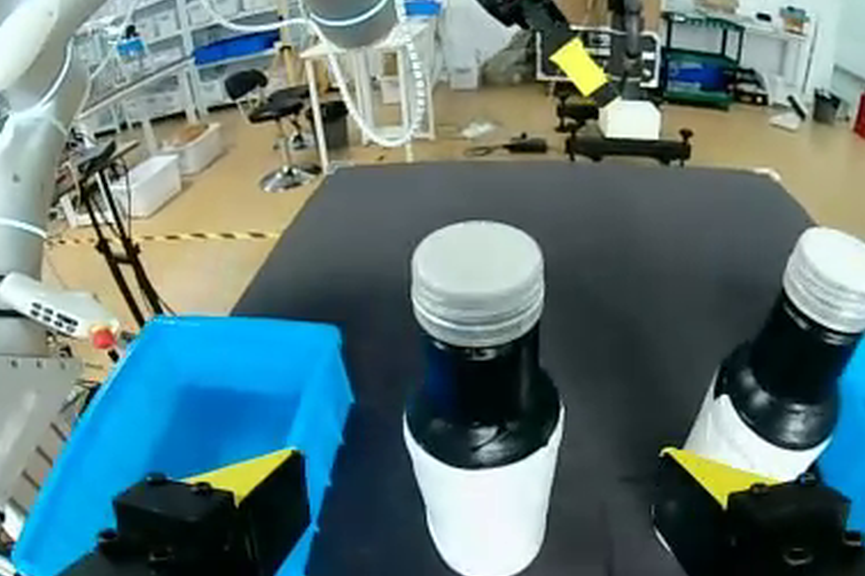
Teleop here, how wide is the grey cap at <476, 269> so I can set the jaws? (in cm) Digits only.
3.7
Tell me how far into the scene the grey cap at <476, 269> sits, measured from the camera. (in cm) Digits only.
13.8
